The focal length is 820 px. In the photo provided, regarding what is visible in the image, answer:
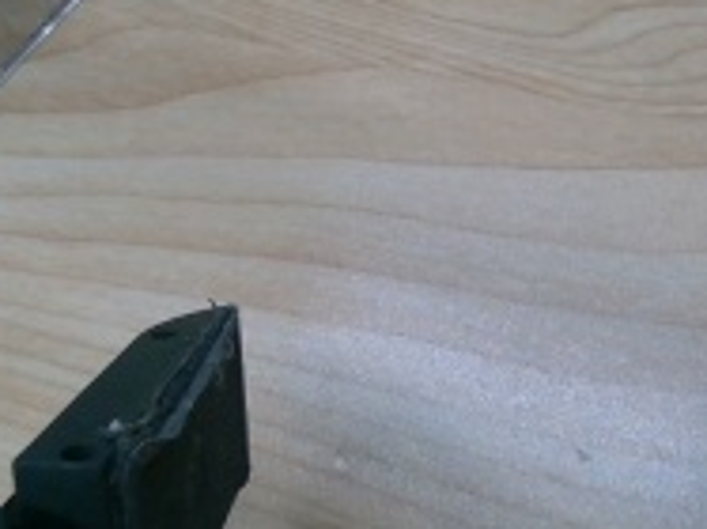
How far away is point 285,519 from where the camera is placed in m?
0.112

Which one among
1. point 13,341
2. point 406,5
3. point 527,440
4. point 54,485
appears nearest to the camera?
point 54,485

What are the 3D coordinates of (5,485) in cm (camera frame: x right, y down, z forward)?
(-5.1, 3.3, 12.5)

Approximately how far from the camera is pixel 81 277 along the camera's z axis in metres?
0.145

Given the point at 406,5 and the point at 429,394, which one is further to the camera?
the point at 406,5

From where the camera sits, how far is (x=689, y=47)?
0.142 metres

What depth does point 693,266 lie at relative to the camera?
117mm

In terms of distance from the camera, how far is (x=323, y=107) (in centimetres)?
15.4

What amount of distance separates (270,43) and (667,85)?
0.251 ft

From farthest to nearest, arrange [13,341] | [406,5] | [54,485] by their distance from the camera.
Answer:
[406,5] → [13,341] → [54,485]

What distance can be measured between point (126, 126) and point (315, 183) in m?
0.043

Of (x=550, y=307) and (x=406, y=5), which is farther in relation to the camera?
(x=406, y=5)

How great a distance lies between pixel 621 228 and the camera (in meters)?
0.124

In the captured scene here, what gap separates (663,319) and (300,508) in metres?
0.058

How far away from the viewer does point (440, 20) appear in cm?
16.0

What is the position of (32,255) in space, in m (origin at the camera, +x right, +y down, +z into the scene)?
(-0.055, -0.001, 0.151)

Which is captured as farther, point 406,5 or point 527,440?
point 406,5

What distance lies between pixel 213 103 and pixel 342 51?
1.04 inches

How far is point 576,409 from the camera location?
11.0 centimetres

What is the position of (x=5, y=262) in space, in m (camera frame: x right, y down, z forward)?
(-0.060, 0.000, 0.152)

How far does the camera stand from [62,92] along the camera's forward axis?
0.572ft

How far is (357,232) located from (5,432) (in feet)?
0.206

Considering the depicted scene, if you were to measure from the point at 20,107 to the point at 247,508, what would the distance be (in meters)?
0.102
